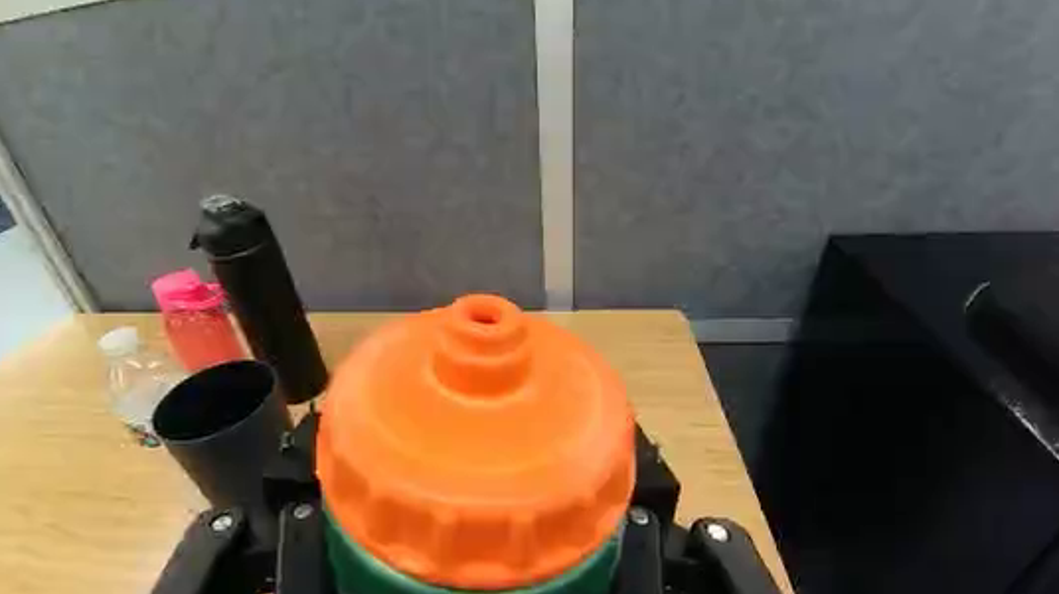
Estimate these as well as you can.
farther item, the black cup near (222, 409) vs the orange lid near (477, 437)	the black cup
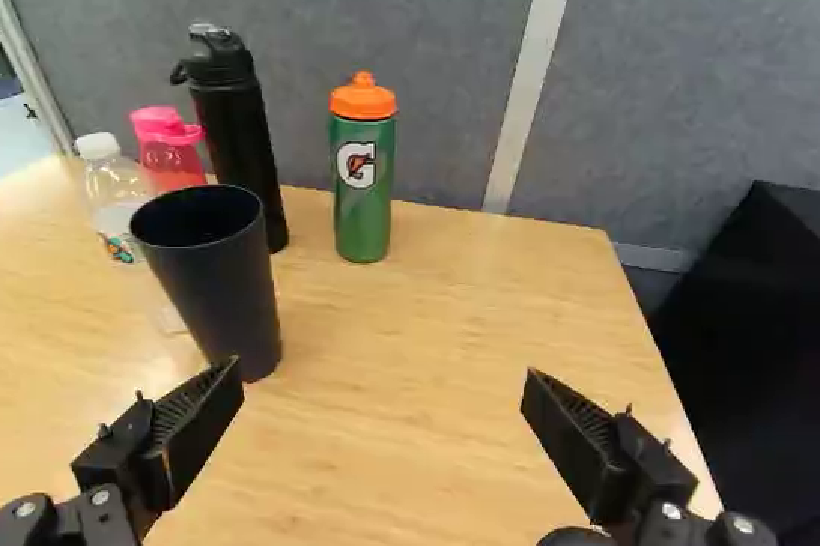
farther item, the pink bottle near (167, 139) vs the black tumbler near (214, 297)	the pink bottle
